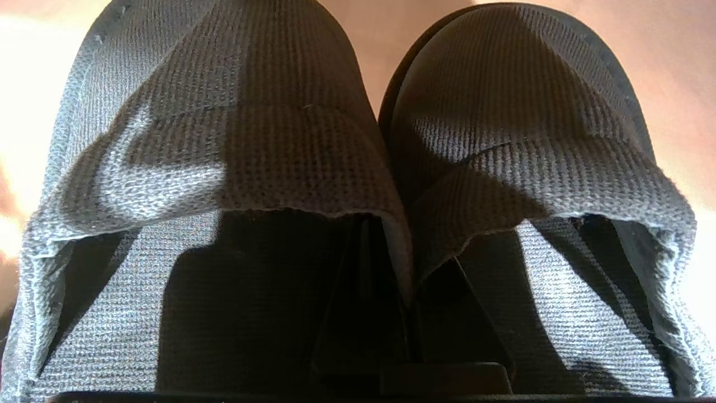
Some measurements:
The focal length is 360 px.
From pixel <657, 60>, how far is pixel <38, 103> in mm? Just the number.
637

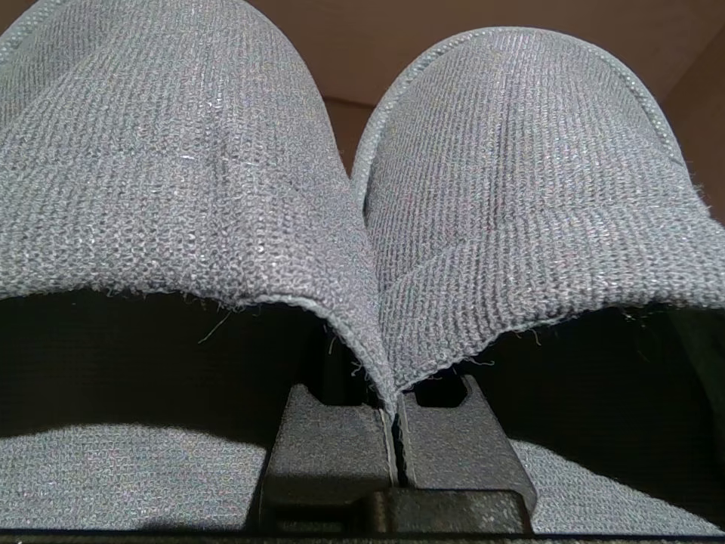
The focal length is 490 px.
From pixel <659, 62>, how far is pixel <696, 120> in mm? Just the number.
140

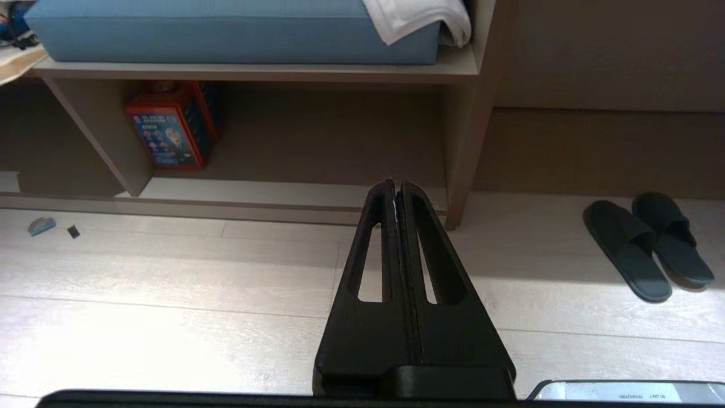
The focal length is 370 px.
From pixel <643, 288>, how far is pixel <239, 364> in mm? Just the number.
872

